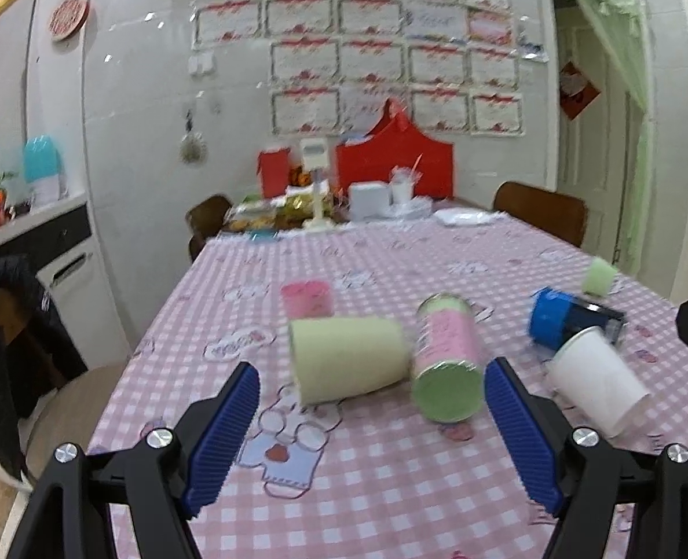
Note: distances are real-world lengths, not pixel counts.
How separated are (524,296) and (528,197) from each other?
27.39 inches

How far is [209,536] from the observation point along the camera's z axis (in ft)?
0.628

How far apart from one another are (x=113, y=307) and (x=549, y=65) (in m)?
2.370

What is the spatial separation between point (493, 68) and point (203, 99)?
1.232 metres

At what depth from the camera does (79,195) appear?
3.798ft

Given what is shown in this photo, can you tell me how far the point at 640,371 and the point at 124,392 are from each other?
23.28 inches

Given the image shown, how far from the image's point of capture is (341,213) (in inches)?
41.60

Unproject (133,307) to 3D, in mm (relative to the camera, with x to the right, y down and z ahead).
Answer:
(-979, 134, 1449)

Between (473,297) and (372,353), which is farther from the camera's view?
(473,297)

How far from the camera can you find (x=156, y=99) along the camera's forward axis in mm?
1148

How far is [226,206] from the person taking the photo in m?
1.147

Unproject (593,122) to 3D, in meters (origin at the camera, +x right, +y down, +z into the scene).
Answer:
(1.659, -1.055, 1.798)

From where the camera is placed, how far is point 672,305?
15.94 inches

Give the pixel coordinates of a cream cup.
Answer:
(346, 359)

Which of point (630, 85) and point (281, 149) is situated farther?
point (630, 85)

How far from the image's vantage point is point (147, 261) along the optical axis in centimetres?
138.6

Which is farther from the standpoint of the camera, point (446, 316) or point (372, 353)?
point (446, 316)

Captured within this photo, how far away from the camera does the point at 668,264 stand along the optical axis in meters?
1.573
